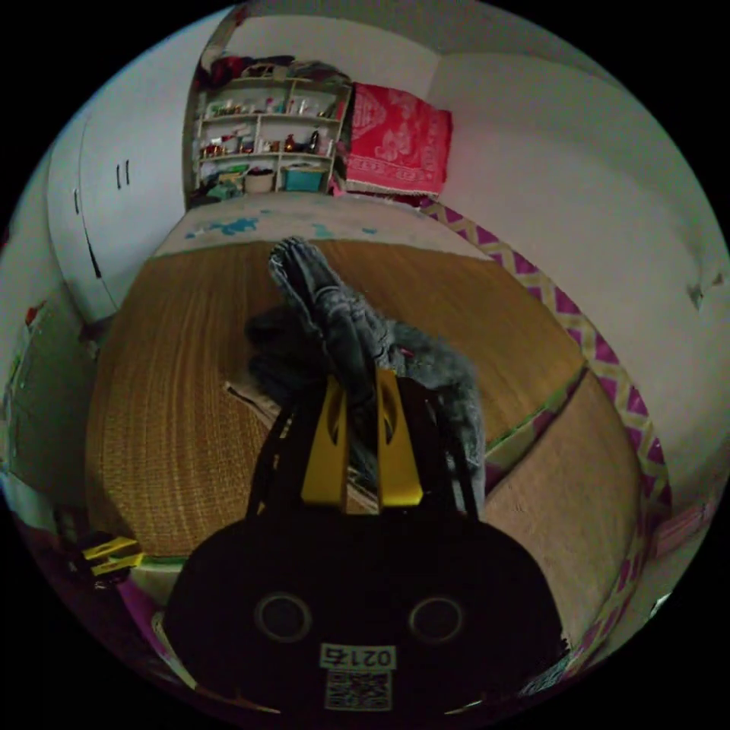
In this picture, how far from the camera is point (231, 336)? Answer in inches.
17.3
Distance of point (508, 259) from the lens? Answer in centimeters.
139.2
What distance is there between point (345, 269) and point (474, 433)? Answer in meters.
0.663
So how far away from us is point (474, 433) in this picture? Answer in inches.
13.1
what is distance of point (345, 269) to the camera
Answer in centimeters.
72.2
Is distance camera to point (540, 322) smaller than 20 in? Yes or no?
no
